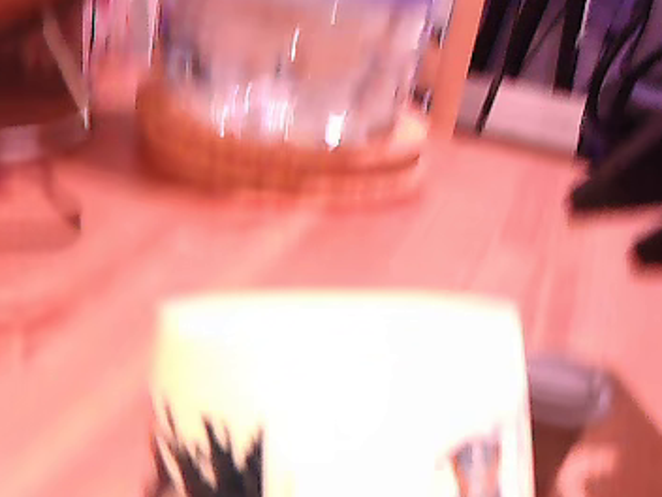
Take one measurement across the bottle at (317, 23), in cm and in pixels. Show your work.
True size ~ 14.8 cm
Edges: (160, 23), (425, 23)
Size in the image = 425 - 160 = 265 px
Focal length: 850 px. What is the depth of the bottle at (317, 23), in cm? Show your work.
Depth = focal length * true size / size in the image = 850 * 14.8 / 265 = 47.5 cm
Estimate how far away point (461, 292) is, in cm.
41.2
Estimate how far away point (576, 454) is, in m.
0.306
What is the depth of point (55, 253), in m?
0.379
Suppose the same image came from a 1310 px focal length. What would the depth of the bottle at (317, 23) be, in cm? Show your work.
Depth = focal length * true size / size in the image = 1310 * 14.8 / 265 = 73.2 cm
